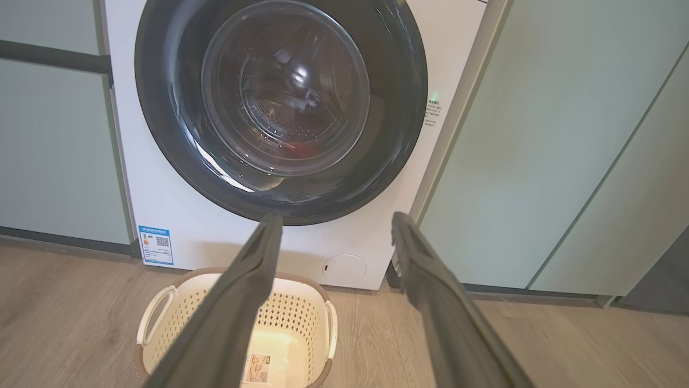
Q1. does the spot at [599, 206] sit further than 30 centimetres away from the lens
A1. Yep.

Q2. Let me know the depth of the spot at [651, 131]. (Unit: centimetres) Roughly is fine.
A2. 60 centimetres.

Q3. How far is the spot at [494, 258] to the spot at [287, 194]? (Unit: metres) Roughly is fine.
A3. 0.59 metres.

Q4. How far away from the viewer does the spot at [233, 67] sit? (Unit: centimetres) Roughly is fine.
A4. 49 centimetres.

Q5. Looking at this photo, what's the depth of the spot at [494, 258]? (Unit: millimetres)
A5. 763 millimetres.

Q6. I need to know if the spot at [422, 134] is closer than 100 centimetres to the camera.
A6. Yep.

